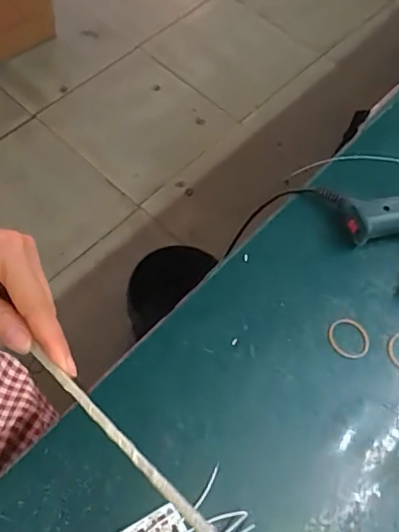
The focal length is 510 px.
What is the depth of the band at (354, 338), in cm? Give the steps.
Endpoints: (327, 339), (370, 339)
True size ≈ 3.1 cm
Apparent size = 370 - 327 = 43 px
Depth = focal length * true size / apparent size = 510 * 3.1 / 43 = 36.8 cm
